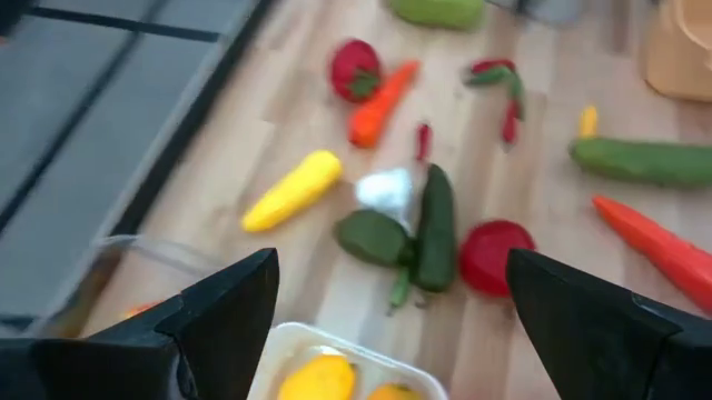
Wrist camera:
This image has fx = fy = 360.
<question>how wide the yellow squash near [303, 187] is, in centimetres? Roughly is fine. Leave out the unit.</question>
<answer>4</answer>
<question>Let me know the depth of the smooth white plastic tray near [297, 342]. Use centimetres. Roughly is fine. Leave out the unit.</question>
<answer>29</answer>
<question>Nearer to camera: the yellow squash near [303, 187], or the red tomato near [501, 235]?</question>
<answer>red tomato</answer>
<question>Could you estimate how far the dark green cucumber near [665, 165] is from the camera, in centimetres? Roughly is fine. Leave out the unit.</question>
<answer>34</answer>
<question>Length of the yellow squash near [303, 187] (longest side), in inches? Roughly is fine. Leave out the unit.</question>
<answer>5</answer>
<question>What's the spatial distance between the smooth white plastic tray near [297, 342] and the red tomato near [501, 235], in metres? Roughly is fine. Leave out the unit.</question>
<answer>0.19</answer>
